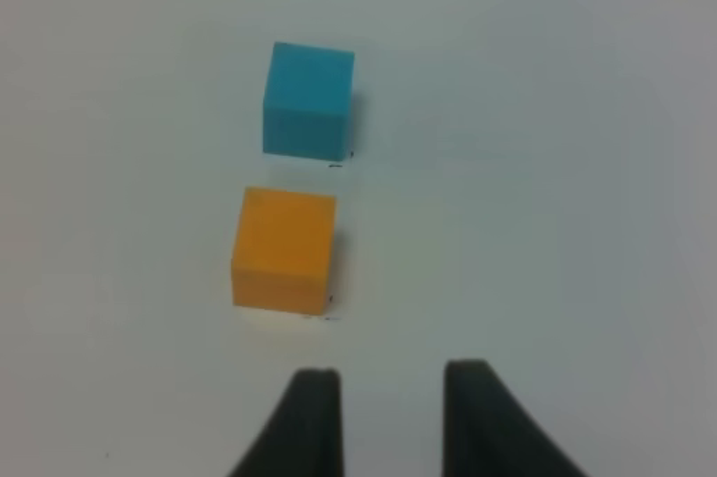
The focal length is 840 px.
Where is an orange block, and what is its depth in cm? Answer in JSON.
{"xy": [284, 234], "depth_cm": 35.5}
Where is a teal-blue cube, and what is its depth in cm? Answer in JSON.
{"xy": [308, 81], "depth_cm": 40.0}
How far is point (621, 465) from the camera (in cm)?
34.5
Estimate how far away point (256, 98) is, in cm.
44.3
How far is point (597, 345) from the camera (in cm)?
37.4
